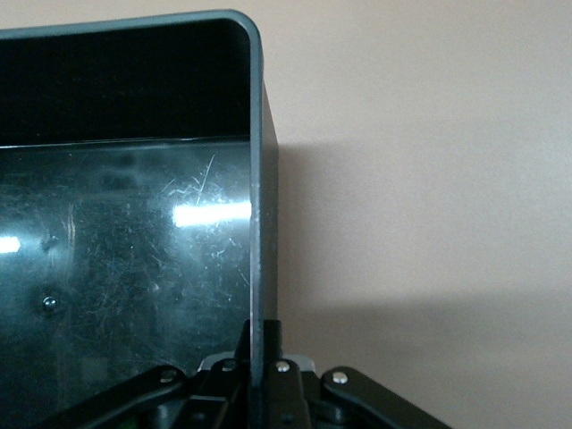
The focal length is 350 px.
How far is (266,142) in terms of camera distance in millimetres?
137

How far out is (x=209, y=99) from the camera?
0.176 meters

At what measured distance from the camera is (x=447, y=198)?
0.747 feet

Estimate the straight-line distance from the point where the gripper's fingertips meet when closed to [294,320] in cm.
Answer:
6.8

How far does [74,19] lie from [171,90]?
0.189m

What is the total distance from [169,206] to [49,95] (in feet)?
0.290

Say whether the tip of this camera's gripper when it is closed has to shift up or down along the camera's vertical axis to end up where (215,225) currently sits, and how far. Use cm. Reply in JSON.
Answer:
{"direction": "up", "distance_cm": 5.3}

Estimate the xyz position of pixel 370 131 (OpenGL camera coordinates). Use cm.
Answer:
(5.7, 5.8, -23.9)

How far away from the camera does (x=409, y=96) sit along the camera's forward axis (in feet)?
0.784

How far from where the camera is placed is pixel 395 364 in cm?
21.9

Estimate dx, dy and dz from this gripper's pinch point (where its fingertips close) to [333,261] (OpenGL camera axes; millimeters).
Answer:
(41, 29, -67)

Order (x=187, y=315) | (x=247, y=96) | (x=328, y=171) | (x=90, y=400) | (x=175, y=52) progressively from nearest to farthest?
(x=90, y=400) < (x=175, y=52) < (x=247, y=96) < (x=187, y=315) < (x=328, y=171)

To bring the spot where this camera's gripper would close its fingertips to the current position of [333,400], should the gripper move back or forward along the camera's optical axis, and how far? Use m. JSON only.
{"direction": "back", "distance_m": 0.060}

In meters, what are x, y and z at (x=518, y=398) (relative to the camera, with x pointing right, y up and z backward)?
(0.140, -0.111, -0.208)

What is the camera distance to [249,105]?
18.2 cm

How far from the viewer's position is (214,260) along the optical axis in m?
0.220

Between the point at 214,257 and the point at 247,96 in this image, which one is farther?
the point at 214,257

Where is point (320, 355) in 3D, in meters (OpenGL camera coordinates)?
(0.021, -0.091, -0.224)

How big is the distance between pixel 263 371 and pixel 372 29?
0.239m

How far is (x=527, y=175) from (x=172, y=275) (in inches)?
9.45

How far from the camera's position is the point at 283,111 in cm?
24.8

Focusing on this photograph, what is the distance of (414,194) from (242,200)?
11.4 cm

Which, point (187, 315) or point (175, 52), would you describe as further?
point (187, 315)

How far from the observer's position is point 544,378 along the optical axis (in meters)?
0.208

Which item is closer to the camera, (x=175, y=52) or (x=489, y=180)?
(x=175, y=52)

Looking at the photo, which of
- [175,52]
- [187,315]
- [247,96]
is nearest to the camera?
[175,52]

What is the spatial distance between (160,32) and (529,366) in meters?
0.265
